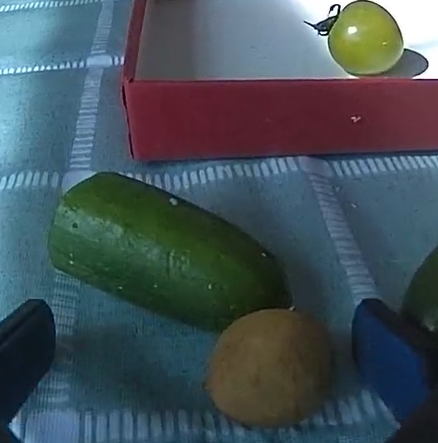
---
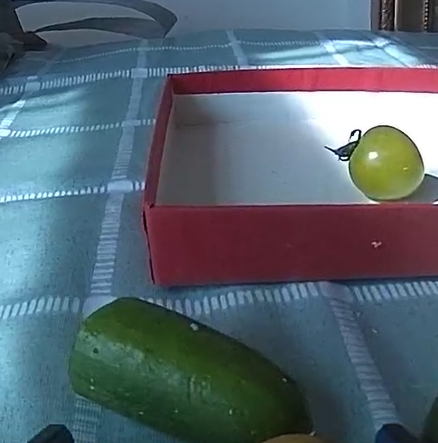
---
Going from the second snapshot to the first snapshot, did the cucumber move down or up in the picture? up
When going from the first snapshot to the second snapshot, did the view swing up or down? up
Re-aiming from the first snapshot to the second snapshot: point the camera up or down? up
